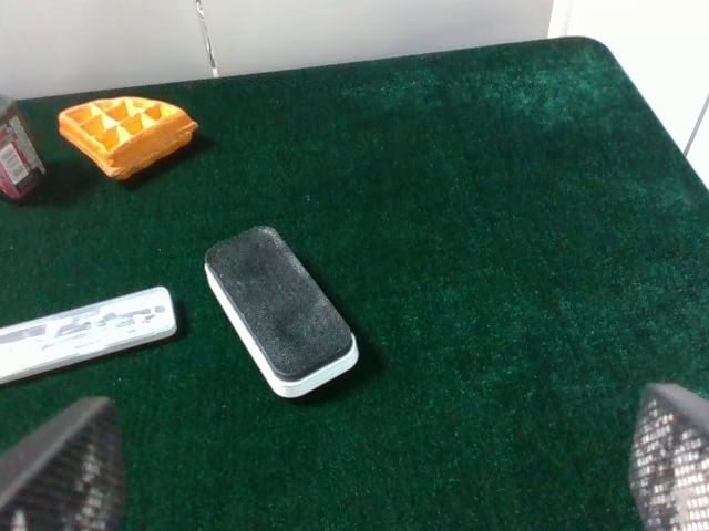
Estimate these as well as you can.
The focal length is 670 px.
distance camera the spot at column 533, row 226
506 millimeters
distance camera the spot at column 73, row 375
440 millimeters
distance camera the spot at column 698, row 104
545 millimeters
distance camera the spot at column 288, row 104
622 millimeters
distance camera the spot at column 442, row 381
423 millimeters
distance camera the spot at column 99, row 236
522 millimeters
